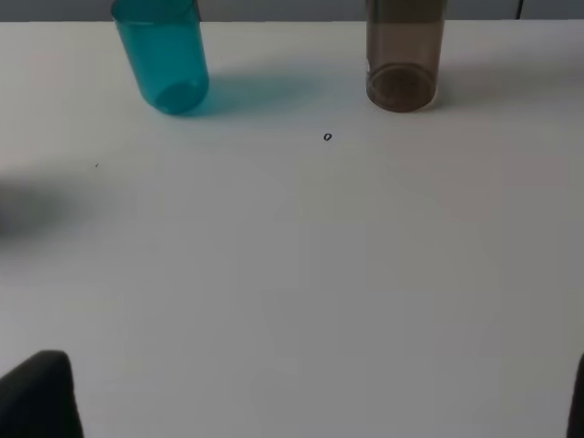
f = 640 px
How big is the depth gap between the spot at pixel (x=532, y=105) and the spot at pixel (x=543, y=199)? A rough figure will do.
7cm
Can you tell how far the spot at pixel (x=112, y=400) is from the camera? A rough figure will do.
39cm
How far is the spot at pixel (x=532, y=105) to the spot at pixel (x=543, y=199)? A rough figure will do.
11cm
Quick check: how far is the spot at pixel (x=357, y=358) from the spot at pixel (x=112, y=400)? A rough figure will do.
15cm
